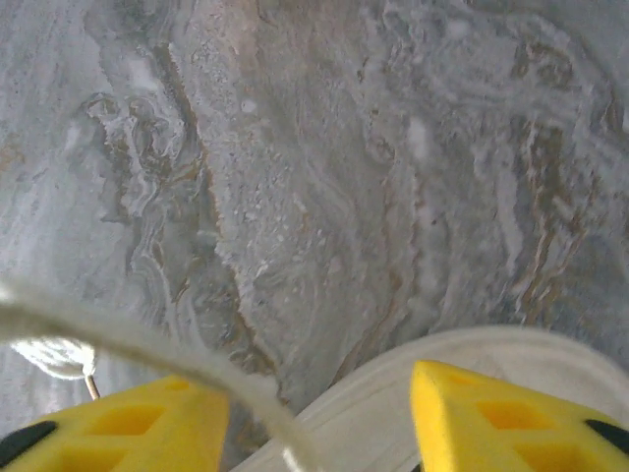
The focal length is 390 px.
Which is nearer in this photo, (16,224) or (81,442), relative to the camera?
(81,442)

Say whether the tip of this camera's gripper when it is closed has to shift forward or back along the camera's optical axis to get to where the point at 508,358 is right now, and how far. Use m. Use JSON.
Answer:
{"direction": "forward", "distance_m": 0.058}

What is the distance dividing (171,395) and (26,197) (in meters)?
0.221

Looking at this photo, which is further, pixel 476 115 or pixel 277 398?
pixel 476 115

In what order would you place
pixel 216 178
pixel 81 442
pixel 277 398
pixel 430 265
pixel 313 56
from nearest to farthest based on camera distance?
1. pixel 81 442
2. pixel 277 398
3. pixel 430 265
4. pixel 216 178
5. pixel 313 56

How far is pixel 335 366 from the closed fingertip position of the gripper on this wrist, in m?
0.104

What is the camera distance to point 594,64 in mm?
277

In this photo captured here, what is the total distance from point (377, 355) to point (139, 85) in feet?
0.782

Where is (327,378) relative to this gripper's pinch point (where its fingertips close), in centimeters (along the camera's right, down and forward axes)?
(0.5, 3.5, 9.7)

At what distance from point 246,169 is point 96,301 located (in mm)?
112

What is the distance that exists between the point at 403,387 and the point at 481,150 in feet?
0.545

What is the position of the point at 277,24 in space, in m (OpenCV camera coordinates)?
(-0.029, -0.162, 0.291)

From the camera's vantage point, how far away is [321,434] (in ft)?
0.460

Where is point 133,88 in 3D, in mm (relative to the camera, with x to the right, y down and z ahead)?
(-127, -103, 265)

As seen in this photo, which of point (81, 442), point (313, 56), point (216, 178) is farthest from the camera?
point (313, 56)

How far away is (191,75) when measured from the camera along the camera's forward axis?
0.886ft

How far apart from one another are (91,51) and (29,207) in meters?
0.130

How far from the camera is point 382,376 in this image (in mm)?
156

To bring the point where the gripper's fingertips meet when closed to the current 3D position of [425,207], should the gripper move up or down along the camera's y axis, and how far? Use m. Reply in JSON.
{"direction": "up", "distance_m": 0.052}

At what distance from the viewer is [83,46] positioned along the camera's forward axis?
0.921ft

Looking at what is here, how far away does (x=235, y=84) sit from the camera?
0.267 m

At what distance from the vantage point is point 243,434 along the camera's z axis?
0.180 metres

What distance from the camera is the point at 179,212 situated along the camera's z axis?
226 millimetres

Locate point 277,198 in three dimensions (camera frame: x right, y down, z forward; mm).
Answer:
(-23, -23, 231)

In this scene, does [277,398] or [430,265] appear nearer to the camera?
[277,398]

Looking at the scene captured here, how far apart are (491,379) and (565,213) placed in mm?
192

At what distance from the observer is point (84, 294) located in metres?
0.206
